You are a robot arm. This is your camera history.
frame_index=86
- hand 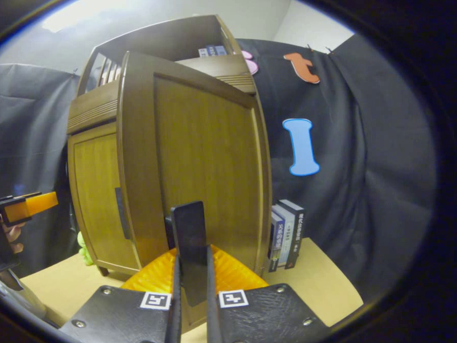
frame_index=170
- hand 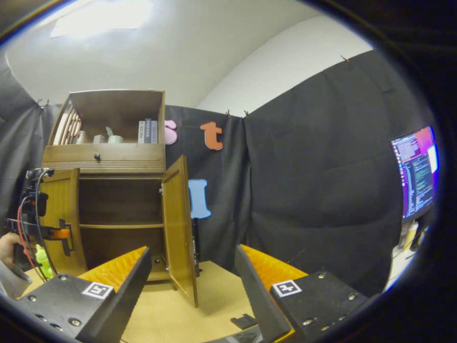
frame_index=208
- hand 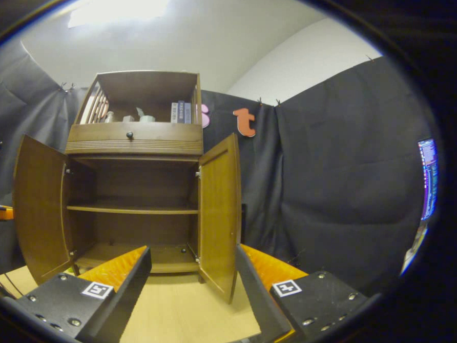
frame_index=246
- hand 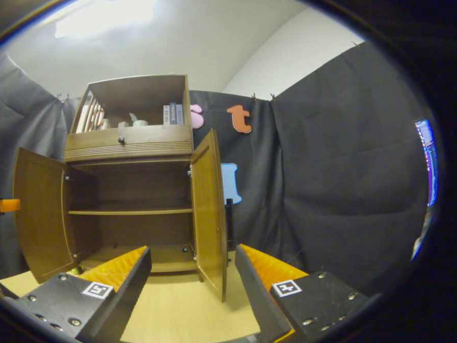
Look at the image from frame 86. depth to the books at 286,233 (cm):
48.4
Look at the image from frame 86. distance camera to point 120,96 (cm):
12.1
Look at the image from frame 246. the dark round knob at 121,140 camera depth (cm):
50.4
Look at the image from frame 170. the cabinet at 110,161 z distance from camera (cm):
50.8
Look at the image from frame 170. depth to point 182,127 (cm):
120.7
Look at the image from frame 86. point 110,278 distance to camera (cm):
36.0
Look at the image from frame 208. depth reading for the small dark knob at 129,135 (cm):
49.1
